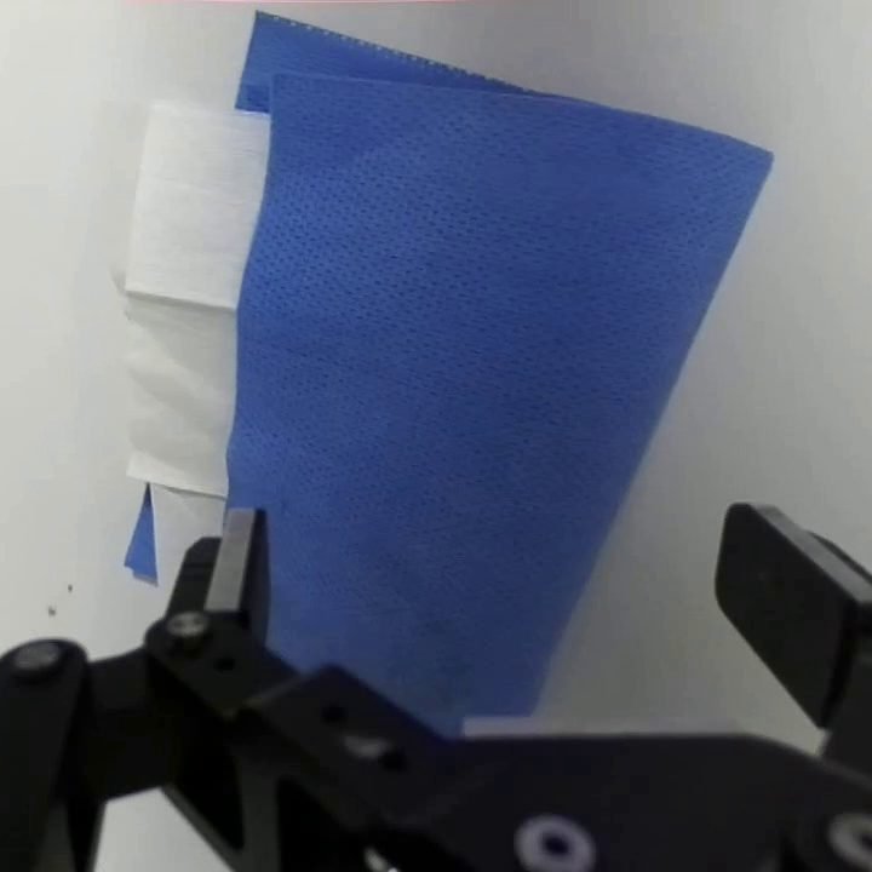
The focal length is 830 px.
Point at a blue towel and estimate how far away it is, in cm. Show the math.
Location: (498, 234)
Opposite edges: (243, 284), (640, 456)
Span in the image = sqrt((640 - 243)**2 + (456 - 284)**2) = 433 px
True span ~ 15.8 cm
Depth = focal length * true span / span in the image = 830 * 15.8 / 433 = 30.3 cm
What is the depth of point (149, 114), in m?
0.333
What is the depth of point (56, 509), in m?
0.399
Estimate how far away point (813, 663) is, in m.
0.130
